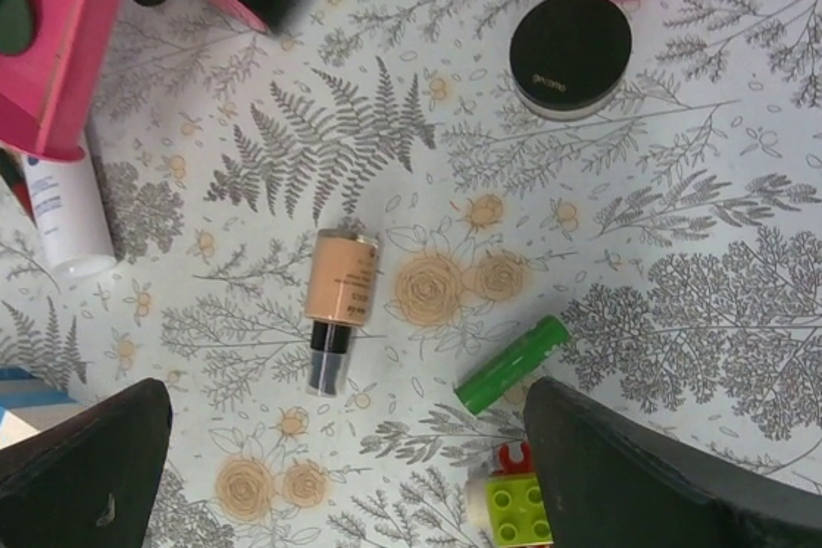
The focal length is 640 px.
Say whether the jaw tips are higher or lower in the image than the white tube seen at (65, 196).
lower

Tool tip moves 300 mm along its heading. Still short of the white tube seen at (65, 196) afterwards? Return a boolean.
false

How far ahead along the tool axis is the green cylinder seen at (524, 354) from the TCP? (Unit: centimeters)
12.1

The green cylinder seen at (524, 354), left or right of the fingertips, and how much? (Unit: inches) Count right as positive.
3.7

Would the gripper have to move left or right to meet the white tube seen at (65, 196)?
left

